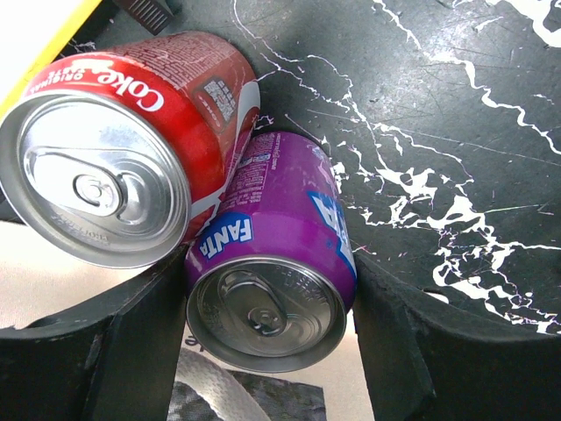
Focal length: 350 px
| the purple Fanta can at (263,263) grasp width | 6 cm |
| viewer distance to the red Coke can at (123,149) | 9 cm |
